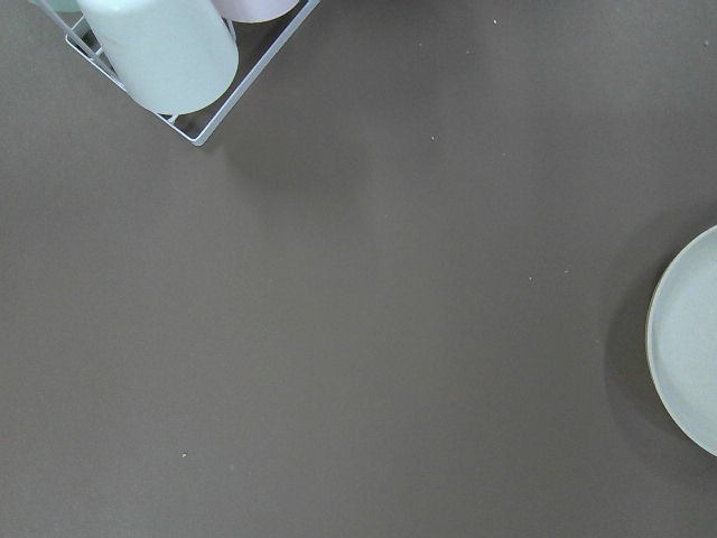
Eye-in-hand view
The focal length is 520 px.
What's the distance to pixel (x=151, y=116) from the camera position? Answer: 16.4 inches
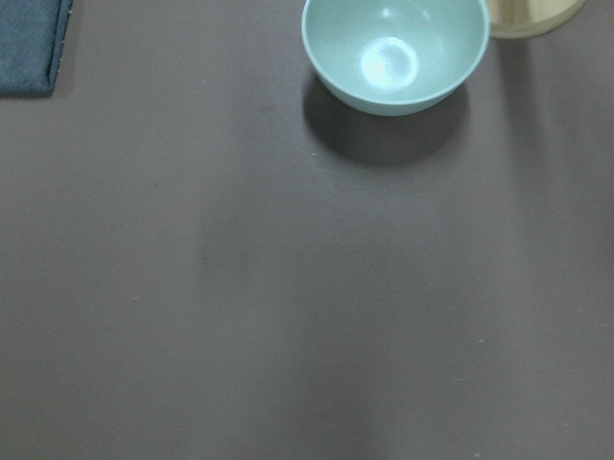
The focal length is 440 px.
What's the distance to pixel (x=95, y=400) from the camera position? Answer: 13.1 inches
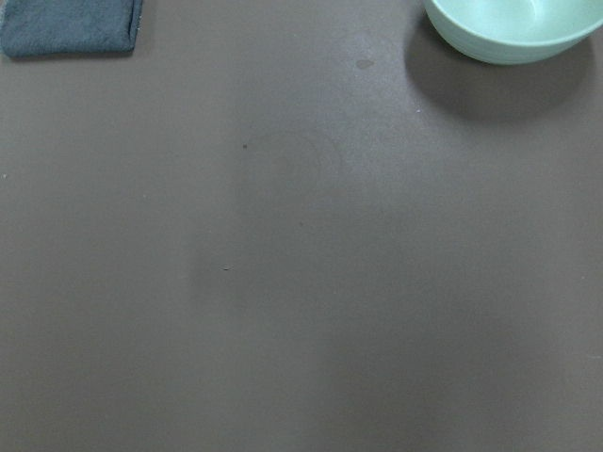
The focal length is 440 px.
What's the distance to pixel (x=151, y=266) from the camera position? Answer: 12.7 inches
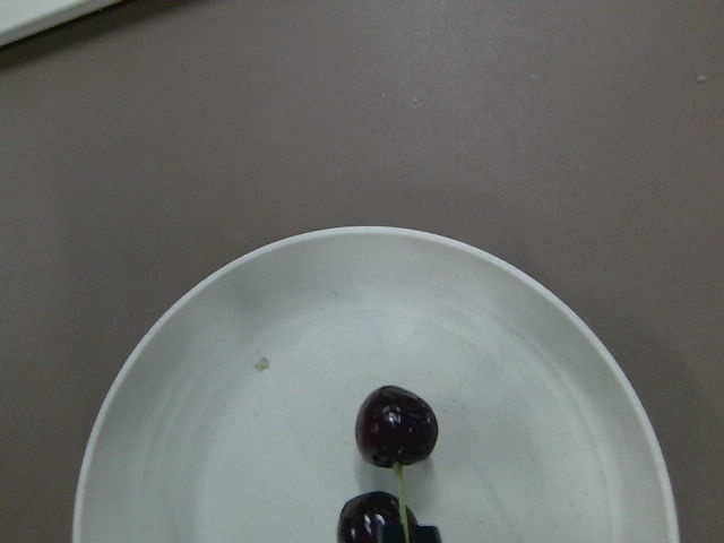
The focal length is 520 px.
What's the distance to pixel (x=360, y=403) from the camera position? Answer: 8.0 inches
